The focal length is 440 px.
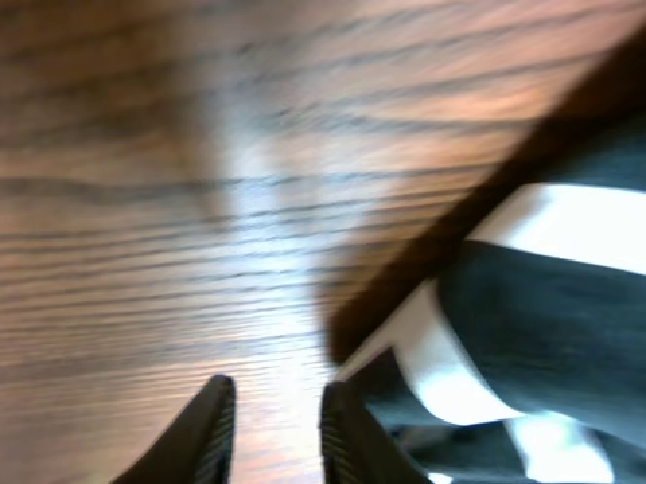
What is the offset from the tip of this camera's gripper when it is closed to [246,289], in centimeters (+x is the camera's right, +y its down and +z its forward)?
(-1.0, -2.2, 1.8)

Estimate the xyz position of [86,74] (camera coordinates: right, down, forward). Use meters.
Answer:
(-0.039, -0.028, 0.068)

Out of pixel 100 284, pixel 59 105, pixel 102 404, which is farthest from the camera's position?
pixel 102 404

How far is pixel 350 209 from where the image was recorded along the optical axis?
9.7cm

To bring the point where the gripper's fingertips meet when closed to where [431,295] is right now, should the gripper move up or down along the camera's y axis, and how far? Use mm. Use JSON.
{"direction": "up", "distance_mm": 22}

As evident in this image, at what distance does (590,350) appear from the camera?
0.08 metres

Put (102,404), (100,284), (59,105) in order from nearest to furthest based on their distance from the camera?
(59,105), (100,284), (102,404)

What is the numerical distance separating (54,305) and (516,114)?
116 millimetres

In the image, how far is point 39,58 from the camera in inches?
2.57

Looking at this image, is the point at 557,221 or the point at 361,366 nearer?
the point at 557,221

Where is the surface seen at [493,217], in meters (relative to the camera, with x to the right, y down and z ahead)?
(0.037, -0.006, 0.100)

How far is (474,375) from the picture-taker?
0.302 feet

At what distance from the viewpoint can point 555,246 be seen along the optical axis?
3.34 inches

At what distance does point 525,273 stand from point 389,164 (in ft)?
0.11

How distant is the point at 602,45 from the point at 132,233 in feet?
0.32

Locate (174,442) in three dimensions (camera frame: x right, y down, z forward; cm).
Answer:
(-2.2, 3.0, 6.2)

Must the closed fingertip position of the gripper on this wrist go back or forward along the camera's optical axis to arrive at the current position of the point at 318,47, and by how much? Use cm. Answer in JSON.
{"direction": "back", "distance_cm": 2.3}

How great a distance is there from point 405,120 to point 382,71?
0.01m

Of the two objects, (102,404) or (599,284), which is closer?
(599,284)

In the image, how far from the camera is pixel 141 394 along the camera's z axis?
145 mm

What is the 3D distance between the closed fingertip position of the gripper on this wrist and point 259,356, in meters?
0.04

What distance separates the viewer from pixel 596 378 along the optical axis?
82mm

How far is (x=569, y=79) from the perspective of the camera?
8.3cm

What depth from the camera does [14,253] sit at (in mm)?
93

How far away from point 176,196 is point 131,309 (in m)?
0.04

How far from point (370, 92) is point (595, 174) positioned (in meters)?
0.04

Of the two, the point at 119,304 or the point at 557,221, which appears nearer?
the point at 557,221
